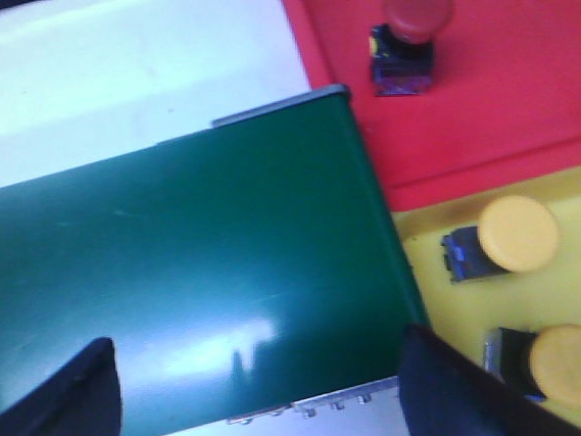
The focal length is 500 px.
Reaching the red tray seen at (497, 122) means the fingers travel 15.8 cm to the right, 2.2 cm up and 24.5 cm forward.
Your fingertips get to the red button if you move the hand 8.3 cm to the right, 8.2 cm up and 20.0 cm forward.
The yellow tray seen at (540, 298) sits 26.2 cm from the gripper's fingertips.
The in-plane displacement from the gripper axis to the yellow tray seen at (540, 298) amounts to 17.2 cm to the right and 7.6 cm down.
